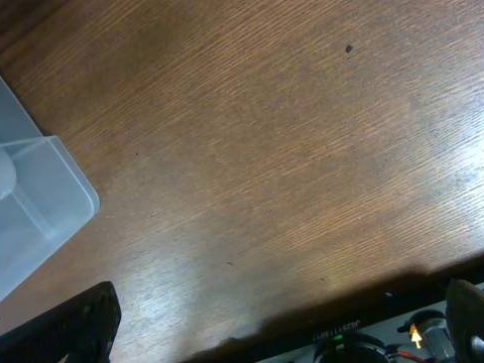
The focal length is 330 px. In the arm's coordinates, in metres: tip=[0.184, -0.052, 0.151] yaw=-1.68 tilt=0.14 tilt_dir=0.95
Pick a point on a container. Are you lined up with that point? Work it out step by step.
Container: at (26, 195)
Going straight down, the gripper lands at: (303, 151)
Offset right in the image ≈ -0.246 m
Offset up in the image ≈ -0.050 m
Image right, in the arm's axes = (cos(yaw), sin(yaw)) = (cos(-1.68), sin(-1.68)) = (-0.109, -0.994)
Image up, in the arm's axes = (-sin(yaw), cos(yaw)) = (0.994, -0.109)
Move = offset right × image right + offset up × image up = -0.246 × (-0.109, -0.994) + (-0.050) × (0.994, -0.109) = (-0.023, 0.250) m
Target = tip + move = (0.184, -0.052) + (-0.023, 0.250) = (0.161, 0.198) m
Length of the move = √((-0.023)² + 0.250²) = 0.251 m
Lined up (within 0.02 m)? 0.251 ≥ 0.02, so no
